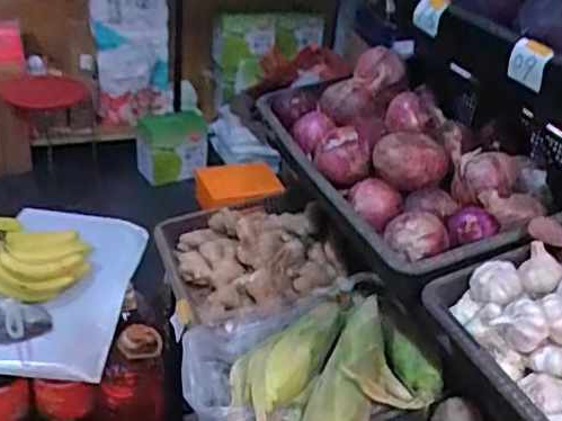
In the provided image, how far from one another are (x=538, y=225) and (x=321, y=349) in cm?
33.5

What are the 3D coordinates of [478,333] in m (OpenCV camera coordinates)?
(0.229, 0.143, 0.782)

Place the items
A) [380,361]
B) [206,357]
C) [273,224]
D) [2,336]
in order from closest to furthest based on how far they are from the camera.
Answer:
[380,361] → [206,357] → [273,224] → [2,336]

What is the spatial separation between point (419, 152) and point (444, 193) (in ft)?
0.235

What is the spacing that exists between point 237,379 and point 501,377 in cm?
41.6

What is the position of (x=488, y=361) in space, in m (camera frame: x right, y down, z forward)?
(0.225, 0.164, 0.731)

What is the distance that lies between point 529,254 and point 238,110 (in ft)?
6.818

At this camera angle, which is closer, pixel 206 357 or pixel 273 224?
pixel 206 357

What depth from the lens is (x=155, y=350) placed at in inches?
61.02

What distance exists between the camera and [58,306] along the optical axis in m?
1.514

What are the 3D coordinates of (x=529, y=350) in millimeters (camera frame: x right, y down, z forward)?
(272, 153, 736)

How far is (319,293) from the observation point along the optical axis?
3.848ft

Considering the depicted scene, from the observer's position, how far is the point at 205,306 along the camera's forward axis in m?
1.188

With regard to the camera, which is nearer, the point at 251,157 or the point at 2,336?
the point at 2,336

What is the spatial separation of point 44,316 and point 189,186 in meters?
1.197

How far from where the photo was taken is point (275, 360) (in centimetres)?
94.0

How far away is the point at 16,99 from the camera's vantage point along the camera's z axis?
2256 mm

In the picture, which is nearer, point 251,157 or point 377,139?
point 377,139

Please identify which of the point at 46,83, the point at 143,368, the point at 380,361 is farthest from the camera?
the point at 46,83

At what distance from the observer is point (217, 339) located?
1.064 metres

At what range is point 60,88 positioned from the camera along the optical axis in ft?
7.910

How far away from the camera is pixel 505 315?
754 millimetres

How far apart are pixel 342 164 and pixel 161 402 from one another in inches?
33.75
